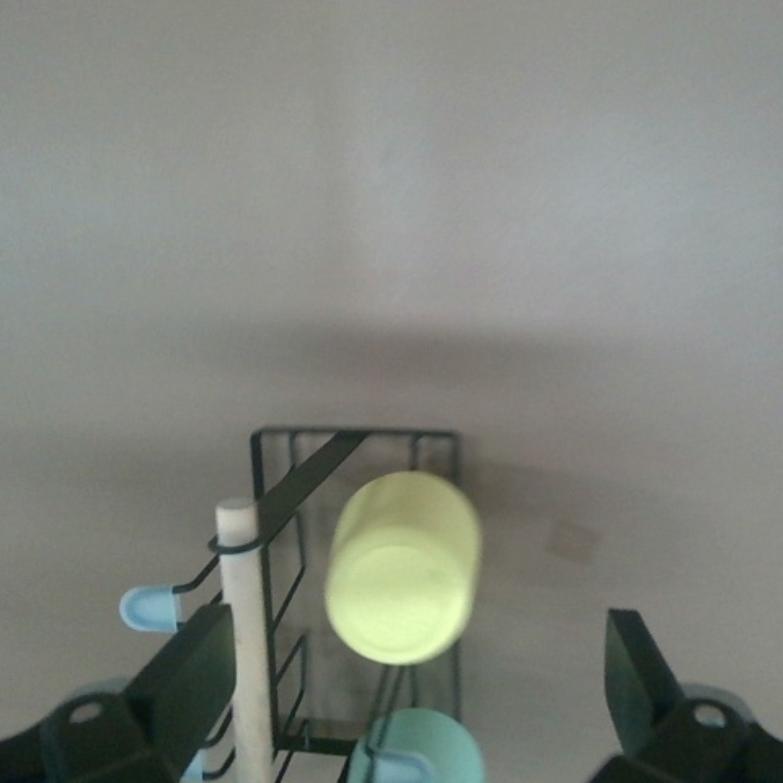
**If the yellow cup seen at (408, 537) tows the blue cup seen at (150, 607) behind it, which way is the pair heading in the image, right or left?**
right

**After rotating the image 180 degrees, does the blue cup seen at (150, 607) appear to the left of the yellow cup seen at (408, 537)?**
no

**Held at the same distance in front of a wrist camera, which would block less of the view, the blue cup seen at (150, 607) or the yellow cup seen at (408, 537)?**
the blue cup

